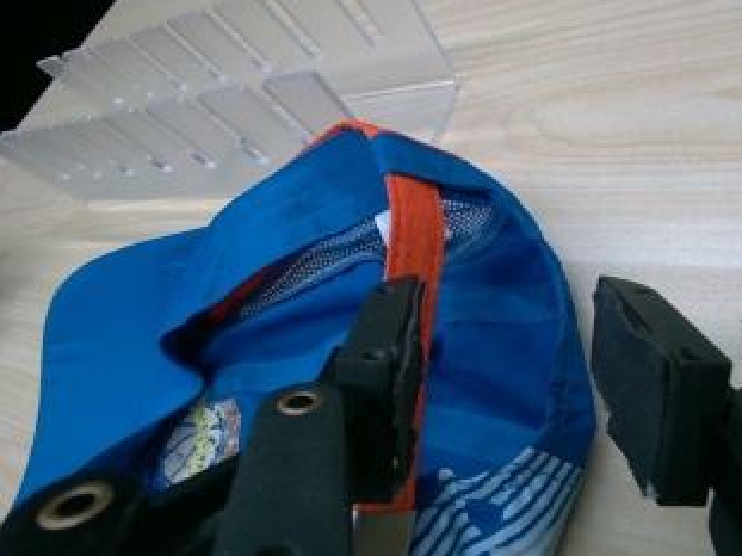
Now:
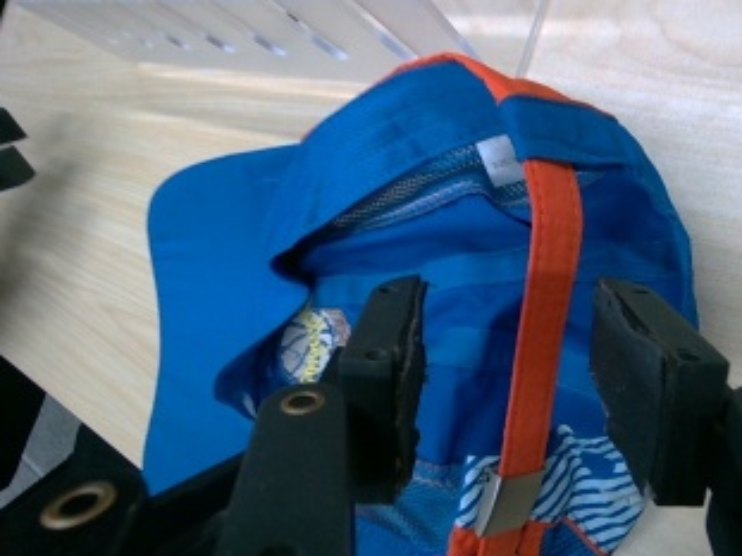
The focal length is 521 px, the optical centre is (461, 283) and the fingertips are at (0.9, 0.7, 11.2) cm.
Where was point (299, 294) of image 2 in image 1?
[194, 384]
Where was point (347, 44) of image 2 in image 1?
[269, 147]
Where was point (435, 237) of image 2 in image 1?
[334, 308]
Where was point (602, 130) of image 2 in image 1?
[472, 172]
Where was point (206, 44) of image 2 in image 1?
[149, 167]
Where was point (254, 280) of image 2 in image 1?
[145, 366]
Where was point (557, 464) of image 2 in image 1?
[436, 518]
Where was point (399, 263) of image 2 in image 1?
[298, 346]
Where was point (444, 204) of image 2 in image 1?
[342, 270]
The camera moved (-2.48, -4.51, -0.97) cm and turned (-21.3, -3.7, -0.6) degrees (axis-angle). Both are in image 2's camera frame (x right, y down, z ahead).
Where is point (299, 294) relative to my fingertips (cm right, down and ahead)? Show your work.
In image 1: (194, 384)
Lens distortion: small
With the camera's turn undone = (194, 384) rotated by (21.3, 3.7, 0.6) degrees = (236, 185)
Disparity in y = 185 - 294 = -109 px
Pixels from centre = 185 - 283 = -98 px
Depth = (focal length * move down - pixels from centre * move ahead) / disparity = (521 * (-4.51) - (-98) * (-0.97)) / (-109) = (-2349.71 - 95.06) / (-109) = -2444.77 / (-109) = 22.4 cm
Right of the camera = (x - centre x) * depth / focal length = (299 - 461) * 22.4 / 521 = -7.0 cm
Down from the camera = (y - centre y) * depth / focal length = (294 - 283) * 22.4 / 521 = 0.5 cm
Offset = (right, down, depth) - fingertips = (-7.0, 0.5, 22.4) - (0.9, 0.7, 11.2) = (-7.9, -0.2, 11.2) cm
Would closing now pinch that exact spot? no
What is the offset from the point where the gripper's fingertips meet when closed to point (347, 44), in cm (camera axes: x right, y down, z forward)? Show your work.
In image 1: (269, 147)
Lens distortion: small
With the camera's turn undone = (269, 147) rotated by (21.3, 3.7, 0.6) degrees = (277, -90)
Disparity in y = -90 - 44 = -134 px
Pixels from centre = -90 - 283 = -373 px
Depth = (focal length * move down - pixels from centre * move ahead) / disparity = (521 * (-4.51) - (-373) * (-0.97)) / (-134) = (-2349.71 - 361.81) / (-134) = -2711.52 / (-134) = 20.2 cm
Right of the camera: about -4.5 cm
Down from the camera: about -9.4 cm
Offset = (right, down, depth) - fingertips = (-4.5, -9.4, 20.2) - (0.9, 0.7, 11.2) = (-5.4, -10.1, 9.0) cm
Would closing now pinch that exact spot? no
